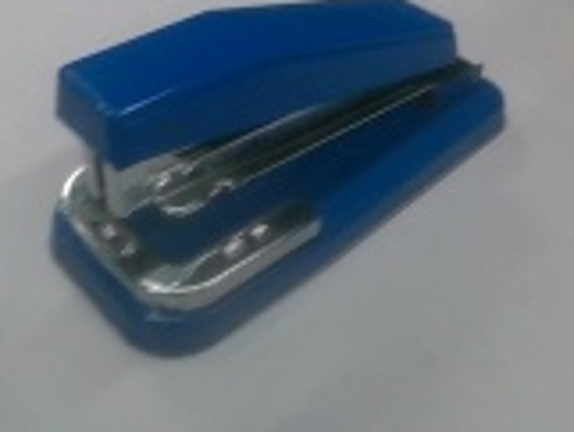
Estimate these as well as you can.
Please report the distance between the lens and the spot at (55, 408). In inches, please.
Roughly 6.5 in.

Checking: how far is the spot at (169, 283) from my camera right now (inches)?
Roughly 6.7 in.

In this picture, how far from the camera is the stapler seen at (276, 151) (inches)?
Roughly 7.4 in.

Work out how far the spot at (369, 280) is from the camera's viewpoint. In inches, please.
Roughly 7.6 in.

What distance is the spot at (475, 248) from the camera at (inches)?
Roughly 8.0 in.

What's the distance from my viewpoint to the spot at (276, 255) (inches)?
Roughly 7.2 in.

